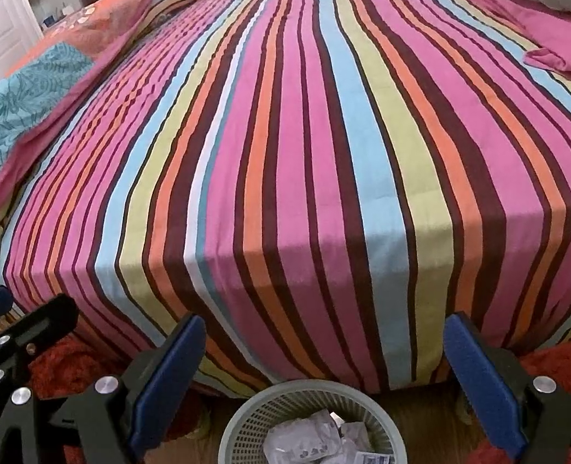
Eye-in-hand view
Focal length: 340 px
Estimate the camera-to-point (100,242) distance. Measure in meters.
Around 0.321 metres

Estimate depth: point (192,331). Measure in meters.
Around 0.103 metres

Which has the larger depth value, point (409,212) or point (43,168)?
Point (43,168)

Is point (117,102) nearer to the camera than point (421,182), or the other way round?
Point (421,182)

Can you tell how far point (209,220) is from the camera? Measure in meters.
Around 0.288 metres

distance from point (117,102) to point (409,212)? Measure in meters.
Around 0.555 metres

